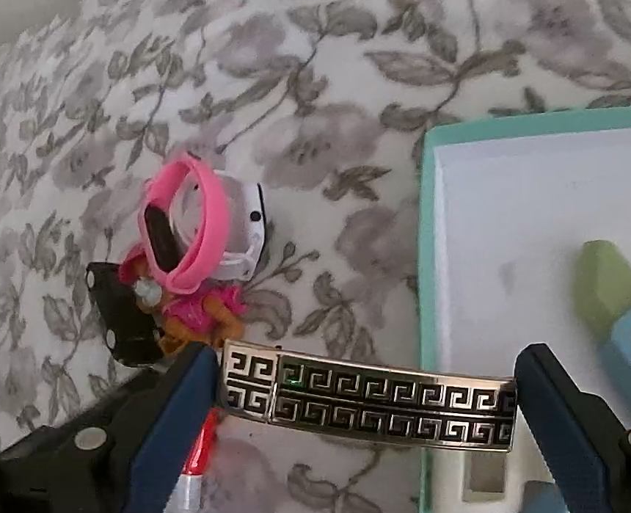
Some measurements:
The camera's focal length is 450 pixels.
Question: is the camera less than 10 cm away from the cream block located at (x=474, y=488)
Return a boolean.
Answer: false

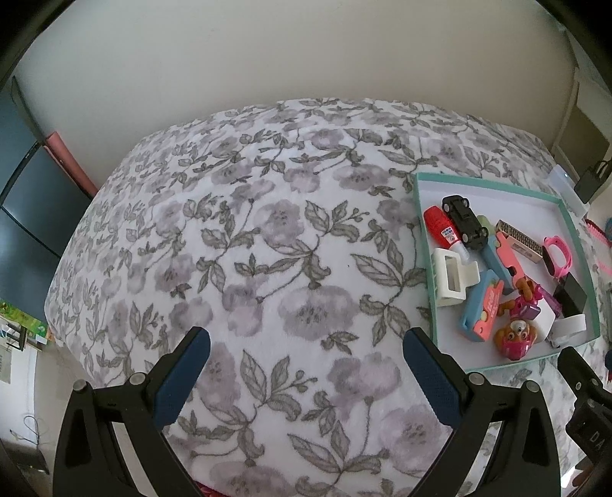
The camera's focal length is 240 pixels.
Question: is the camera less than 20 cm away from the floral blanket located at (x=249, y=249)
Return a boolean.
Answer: false

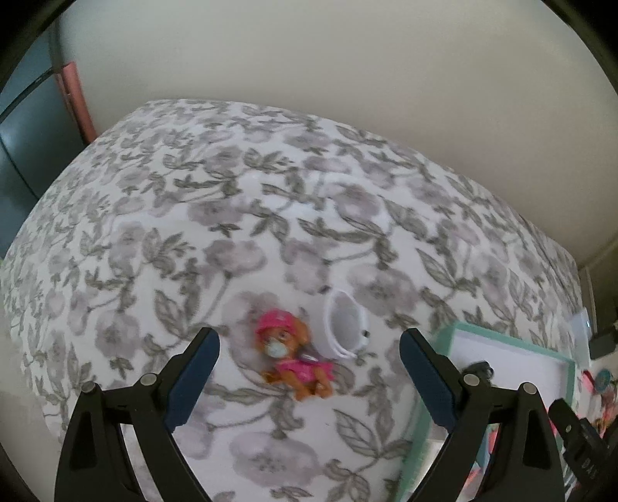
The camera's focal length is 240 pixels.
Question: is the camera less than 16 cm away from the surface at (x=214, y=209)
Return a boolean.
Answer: false

